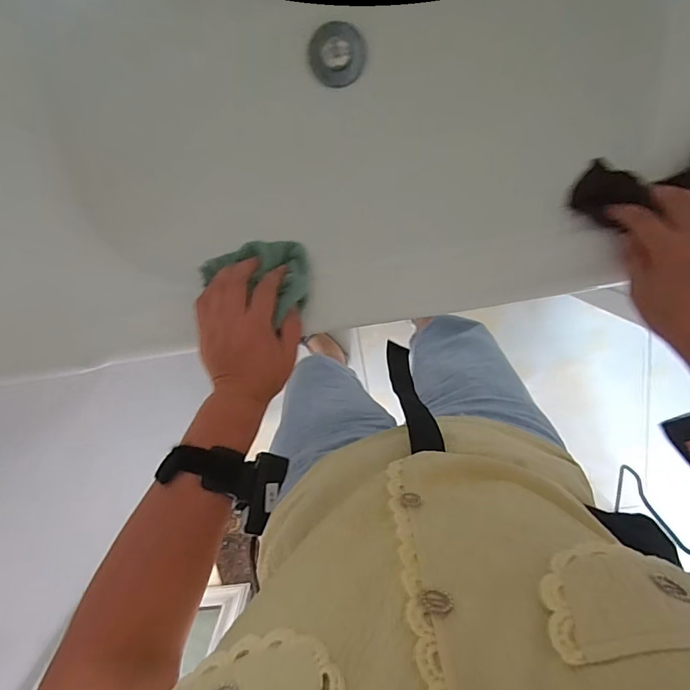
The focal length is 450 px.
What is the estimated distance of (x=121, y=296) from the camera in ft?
1.586

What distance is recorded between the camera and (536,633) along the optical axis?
6.90 inches

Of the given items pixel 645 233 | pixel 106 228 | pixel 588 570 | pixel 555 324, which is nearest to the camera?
pixel 588 570

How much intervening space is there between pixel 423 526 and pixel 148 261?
1.340ft

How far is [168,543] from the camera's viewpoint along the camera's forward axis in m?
0.322

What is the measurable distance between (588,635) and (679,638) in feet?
0.096

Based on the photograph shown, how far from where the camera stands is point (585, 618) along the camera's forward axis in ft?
0.563

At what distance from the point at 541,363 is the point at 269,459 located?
1.129 metres

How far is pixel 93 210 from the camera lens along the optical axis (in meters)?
0.455

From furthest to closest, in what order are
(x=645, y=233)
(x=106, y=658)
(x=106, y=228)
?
1. (x=106, y=228)
2. (x=645, y=233)
3. (x=106, y=658)

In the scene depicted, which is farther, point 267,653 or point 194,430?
point 194,430

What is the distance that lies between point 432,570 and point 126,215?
0.450 metres

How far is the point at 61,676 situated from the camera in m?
0.260

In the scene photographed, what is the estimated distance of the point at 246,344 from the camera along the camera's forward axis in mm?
393

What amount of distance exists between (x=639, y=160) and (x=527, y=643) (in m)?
0.416

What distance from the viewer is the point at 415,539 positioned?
23.5 cm

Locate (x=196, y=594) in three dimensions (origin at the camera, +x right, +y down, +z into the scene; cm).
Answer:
(-10.6, 17.9, 32.0)

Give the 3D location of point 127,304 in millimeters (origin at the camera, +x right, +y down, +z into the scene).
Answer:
(-238, -44, 489)

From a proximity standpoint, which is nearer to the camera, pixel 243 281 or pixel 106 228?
pixel 243 281

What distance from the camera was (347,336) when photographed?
1.308 meters

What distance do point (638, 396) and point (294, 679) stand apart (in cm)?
117.9

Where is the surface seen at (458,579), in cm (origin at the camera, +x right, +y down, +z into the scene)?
(5.2, 10.8, 20.6)
